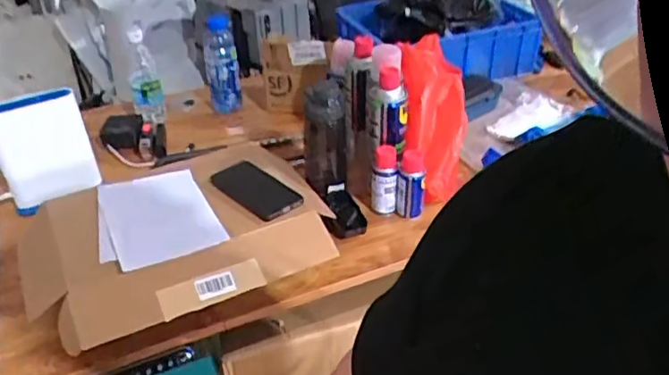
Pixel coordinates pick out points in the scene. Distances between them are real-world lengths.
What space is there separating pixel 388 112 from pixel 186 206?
36.0 cm

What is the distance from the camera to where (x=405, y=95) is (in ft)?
3.26

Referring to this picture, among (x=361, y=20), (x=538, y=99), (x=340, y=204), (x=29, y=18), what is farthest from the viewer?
(x=29, y=18)

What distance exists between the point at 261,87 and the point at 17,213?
61.8 centimetres

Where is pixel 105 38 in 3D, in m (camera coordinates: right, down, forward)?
(-0.668, -0.436, 1.751)

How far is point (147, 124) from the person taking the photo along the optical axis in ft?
3.90

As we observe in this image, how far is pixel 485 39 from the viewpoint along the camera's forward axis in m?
1.35

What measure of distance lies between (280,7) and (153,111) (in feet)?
2.91

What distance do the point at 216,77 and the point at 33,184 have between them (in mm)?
432

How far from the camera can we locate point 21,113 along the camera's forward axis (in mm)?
931

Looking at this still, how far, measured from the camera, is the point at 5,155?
0.95 metres

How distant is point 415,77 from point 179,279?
51.5cm

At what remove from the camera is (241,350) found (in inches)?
36.81

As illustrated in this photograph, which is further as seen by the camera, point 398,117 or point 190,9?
point 190,9

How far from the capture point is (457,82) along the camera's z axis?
1063 millimetres

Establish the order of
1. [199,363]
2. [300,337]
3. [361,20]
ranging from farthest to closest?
[361,20] > [300,337] > [199,363]

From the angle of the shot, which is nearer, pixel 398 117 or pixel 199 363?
pixel 199 363

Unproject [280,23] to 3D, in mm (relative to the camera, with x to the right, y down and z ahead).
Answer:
(-185, -560, 2043)

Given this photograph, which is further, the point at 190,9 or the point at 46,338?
the point at 190,9

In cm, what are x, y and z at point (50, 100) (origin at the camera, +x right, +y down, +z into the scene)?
(-44.4, -13.6, 93.5)

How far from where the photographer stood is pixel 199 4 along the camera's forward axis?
200.5 centimetres

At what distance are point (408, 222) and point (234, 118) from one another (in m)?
0.47

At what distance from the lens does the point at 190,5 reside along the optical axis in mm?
1977
